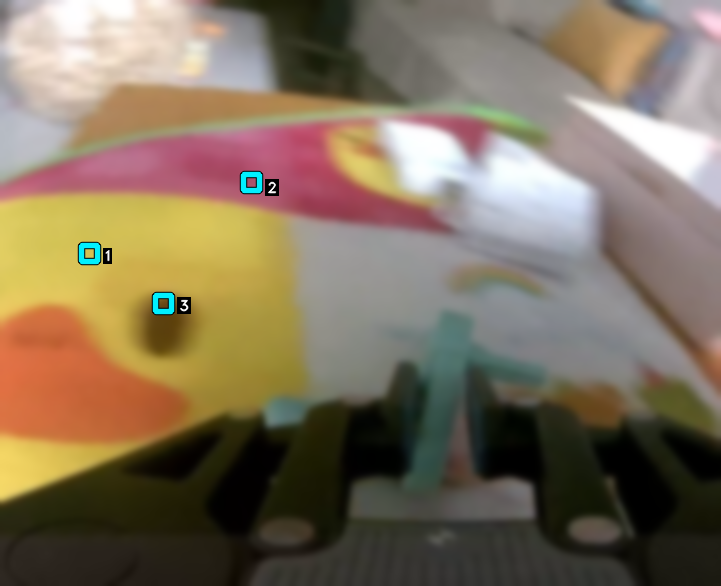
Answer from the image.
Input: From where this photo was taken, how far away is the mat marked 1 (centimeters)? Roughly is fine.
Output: 20
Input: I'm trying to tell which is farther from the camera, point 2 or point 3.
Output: point 2
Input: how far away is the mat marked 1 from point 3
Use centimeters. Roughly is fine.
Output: 5
